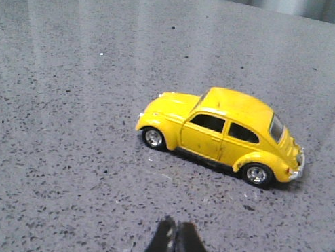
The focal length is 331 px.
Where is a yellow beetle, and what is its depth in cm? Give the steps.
Position in the image: (223, 136)
Edges: (150, 103), (304, 160)
Size in pixels = sqrt((304 - 150)^2 + (160 - 103)^2) = 164 px
Physical size ≈ 10.6 cm
Depth = focal length * physical size / size in pixels = 331 * 10.6 / 164 = 21.4 cm
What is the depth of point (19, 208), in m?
0.17
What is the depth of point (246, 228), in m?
0.18
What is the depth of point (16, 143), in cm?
20.4
